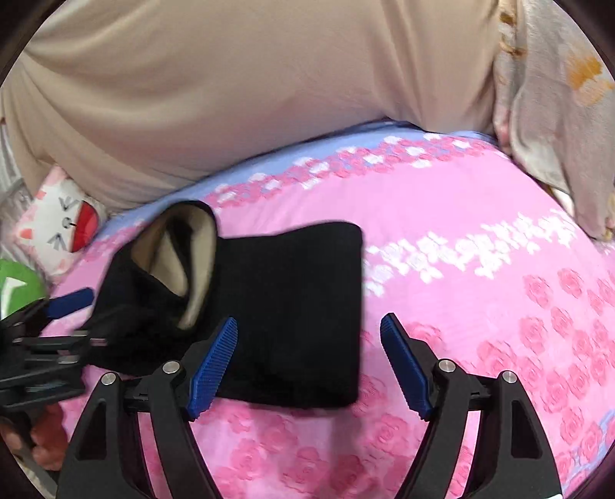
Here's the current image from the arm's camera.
| depth at the surface at [428, 165] | 33.9 centimeters |
| the surface at [202, 142] observed depth | 44.6 centimeters |
| shallower of the surface at [443, 378] and the surface at [381, 116] | The surface at [443, 378] |
| the surface at [425, 264] distance from viewpoint | 21.0 centimeters |
| the surface at [475, 403] camera depth | 5.5 centimeters |
| lens-to-surface at [286, 115] distance | 41.8 centimeters |
